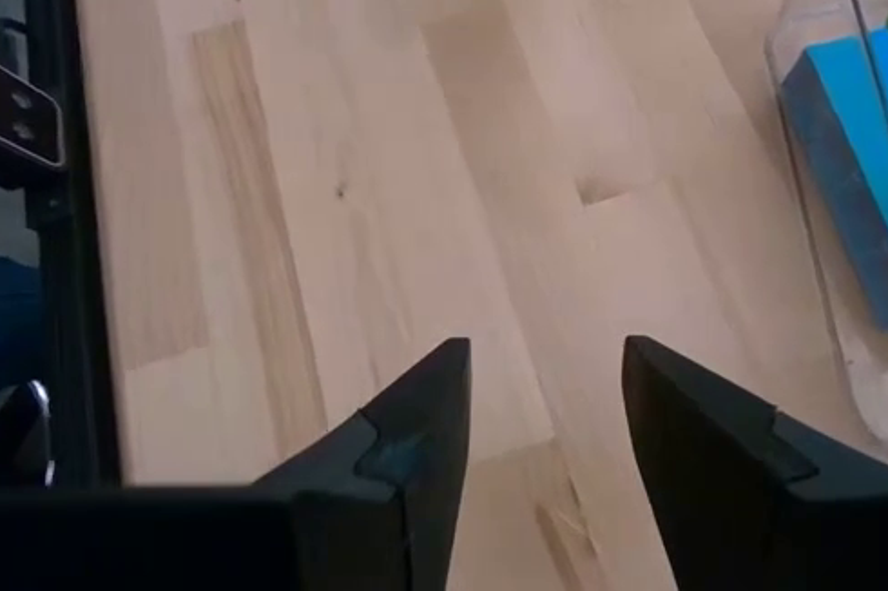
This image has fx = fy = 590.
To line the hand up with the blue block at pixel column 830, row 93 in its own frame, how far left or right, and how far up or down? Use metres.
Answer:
Move 0.131 metres right and 0.037 metres up.
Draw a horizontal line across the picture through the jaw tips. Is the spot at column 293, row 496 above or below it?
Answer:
In the picture, the spot at column 293, row 496 is below the jaw tips.
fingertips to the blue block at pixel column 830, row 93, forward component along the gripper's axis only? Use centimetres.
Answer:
I'd say 16.7 centimetres.
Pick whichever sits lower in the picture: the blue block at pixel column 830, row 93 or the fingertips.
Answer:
In the picture, the fingertips appear lower than the blue block at pixel column 830, row 93.
